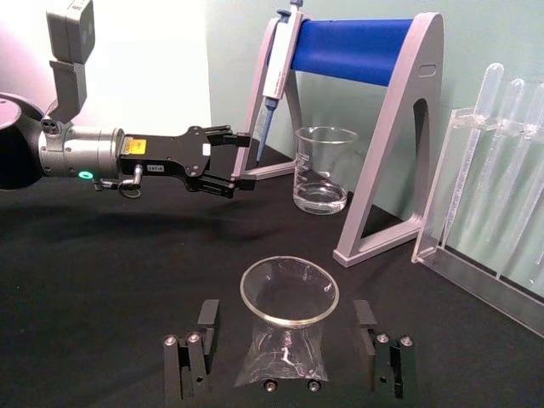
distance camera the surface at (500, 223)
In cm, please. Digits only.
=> 38.2
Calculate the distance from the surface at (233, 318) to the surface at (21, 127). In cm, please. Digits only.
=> 27.8
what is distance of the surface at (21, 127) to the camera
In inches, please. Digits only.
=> 12.8
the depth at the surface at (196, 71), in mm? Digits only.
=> 1013
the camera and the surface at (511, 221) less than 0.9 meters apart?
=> yes
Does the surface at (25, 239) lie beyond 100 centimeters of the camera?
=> no
